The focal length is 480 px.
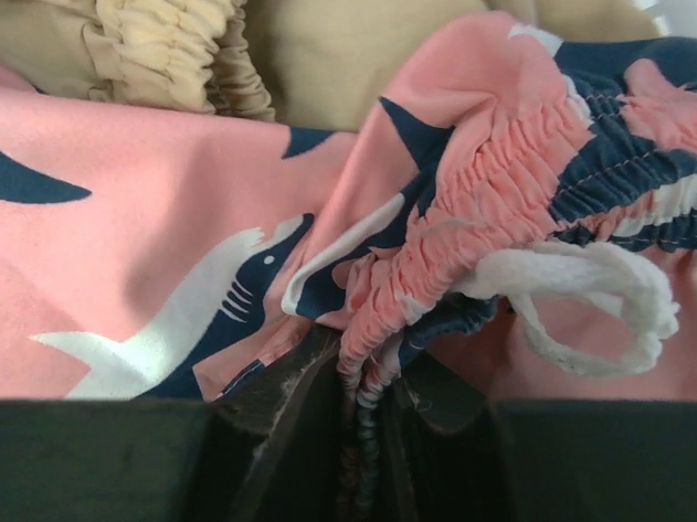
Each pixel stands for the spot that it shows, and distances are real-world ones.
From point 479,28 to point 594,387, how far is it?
8.2 cm

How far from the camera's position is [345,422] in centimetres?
9.4

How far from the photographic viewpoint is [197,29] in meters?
0.103

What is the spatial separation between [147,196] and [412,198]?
0.181 ft

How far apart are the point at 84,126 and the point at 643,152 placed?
0.347ft

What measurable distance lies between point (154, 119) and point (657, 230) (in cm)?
10.4

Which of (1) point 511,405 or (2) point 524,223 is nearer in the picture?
(1) point 511,405

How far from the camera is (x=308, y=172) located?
10.8 centimetres

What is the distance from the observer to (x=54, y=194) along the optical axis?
0.323 ft

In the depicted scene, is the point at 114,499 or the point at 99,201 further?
the point at 99,201

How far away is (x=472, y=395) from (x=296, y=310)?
45mm

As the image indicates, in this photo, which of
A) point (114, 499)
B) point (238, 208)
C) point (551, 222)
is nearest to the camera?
point (114, 499)

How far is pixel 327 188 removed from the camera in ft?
0.360

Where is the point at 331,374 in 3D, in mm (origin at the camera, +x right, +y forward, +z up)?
(-3, 95, -23)

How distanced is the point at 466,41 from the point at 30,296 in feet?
0.351

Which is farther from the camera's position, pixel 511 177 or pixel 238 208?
pixel 238 208

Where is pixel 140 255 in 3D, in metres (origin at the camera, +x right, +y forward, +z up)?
(-0.044, 0.103, 0.001)

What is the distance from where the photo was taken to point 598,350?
100mm

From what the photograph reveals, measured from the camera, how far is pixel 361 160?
101 mm

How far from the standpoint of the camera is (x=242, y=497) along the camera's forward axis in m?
0.044

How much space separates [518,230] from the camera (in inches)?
3.34

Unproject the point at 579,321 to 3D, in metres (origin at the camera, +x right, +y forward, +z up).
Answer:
(0.051, 0.102, -0.013)

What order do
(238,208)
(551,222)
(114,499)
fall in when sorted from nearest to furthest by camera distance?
(114,499), (551,222), (238,208)
